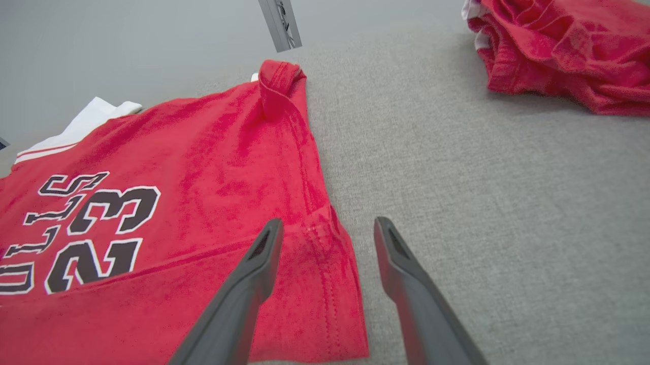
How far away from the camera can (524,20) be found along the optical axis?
15.9cm

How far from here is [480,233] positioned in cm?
13.1

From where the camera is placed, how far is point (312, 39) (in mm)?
625

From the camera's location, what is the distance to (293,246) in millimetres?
135

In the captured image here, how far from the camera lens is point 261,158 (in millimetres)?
197

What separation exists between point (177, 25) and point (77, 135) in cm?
43.2

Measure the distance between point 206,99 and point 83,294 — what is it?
0.661 feet

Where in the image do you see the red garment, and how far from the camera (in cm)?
[213,168], 20.1 cm

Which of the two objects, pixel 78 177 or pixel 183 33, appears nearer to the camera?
pixel 78 177

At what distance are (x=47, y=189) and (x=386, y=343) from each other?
333 millimetres

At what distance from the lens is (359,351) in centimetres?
11.0

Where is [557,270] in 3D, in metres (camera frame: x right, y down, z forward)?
(0.110, 0.033, 0.113)

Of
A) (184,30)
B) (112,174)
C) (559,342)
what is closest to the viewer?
(559,342)

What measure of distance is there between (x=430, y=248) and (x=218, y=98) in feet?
0.81

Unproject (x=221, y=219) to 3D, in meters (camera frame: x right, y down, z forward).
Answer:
(-0.069, 0.012, 0.169)

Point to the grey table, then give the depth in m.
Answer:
(482, 203), 0.140 m

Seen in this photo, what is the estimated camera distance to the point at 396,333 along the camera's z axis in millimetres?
114

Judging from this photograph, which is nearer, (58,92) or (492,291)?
(492,291)

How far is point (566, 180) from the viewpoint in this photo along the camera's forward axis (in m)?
0.14
